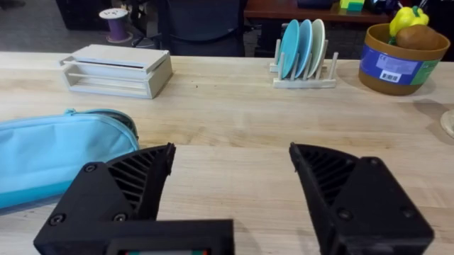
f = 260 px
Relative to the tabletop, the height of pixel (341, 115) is 0 millimeters.
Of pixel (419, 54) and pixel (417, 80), pixel (417, 80) is lower.
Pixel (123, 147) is 36 millimeters above the tabletop.
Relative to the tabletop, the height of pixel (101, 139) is 57 millimeters.
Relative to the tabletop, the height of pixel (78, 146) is 58 millimeters.
